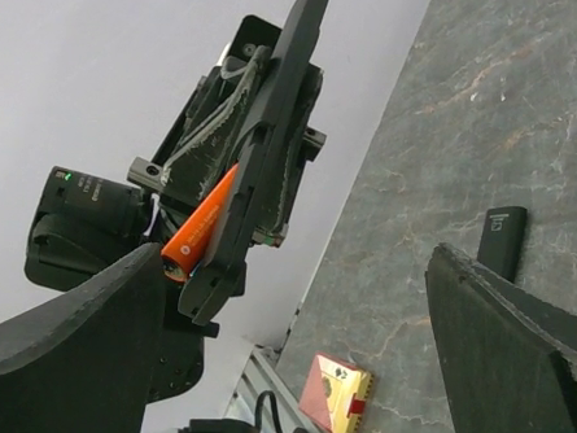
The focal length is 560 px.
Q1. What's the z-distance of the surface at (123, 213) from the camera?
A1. 32.2 centimeters

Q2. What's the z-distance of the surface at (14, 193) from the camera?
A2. 68.5 centimeters

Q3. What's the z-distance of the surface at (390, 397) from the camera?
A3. 51.2 centimeters

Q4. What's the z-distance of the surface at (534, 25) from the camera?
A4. 52.4 centimeters

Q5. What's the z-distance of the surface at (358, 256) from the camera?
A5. 65.9 centimeters

